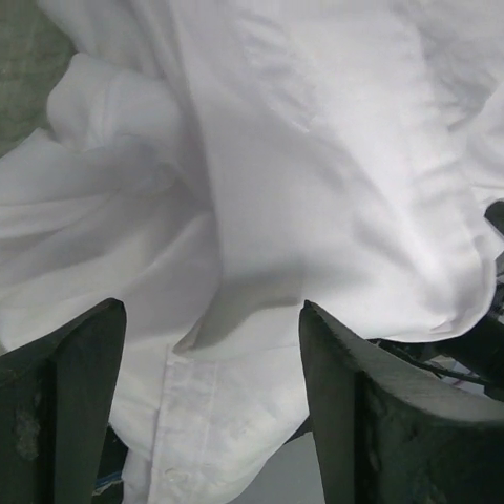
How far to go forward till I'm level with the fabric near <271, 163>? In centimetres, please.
Approximately 6.3 cm.

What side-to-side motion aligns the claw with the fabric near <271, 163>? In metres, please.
It comes to 0.023 m right.

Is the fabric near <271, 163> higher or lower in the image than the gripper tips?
In the image, the fabric near <271, 163> appears higher than the gripper tips.

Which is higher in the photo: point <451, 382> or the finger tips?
In the photo, the finger tips appear higher than point <451, 382>.

